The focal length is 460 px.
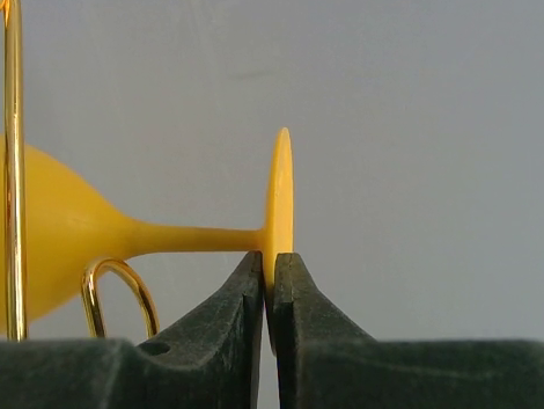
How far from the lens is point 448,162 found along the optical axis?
10.56 inches

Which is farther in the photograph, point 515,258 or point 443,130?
point 515,258

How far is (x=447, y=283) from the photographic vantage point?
295 millimetres

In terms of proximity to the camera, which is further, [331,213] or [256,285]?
[331,213]

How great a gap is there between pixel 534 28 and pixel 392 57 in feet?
0.250

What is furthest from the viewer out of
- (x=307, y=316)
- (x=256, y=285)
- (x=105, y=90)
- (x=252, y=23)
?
(x=105, y=90)

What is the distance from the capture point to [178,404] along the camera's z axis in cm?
4.0

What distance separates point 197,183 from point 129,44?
9.1 centimetres

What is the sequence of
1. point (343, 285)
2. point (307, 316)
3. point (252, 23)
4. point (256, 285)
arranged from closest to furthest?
point (307, 316), point (256, 285), point (252, 23), point (343, 285)

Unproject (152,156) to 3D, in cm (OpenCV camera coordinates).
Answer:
(-7.5, -3.0, 29.0)

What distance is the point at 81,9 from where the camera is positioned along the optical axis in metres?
0.265

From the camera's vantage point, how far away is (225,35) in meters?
0.260

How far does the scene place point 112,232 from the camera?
15.0cm

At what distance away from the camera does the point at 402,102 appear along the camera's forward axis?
0.260 metres

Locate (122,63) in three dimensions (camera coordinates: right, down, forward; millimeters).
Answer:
(-89, -84, 272)

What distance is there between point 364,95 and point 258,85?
0.062 m

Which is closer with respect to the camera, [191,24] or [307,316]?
[307,316]

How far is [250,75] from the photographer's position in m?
0.266

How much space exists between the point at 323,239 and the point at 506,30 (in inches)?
6.29

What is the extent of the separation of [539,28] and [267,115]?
0.514 ft

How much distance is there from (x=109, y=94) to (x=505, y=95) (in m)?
0.233

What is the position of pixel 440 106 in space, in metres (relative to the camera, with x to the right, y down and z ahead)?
(0.097, -0.057, 0.258)

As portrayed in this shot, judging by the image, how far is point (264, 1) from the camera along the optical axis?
251 millimetres
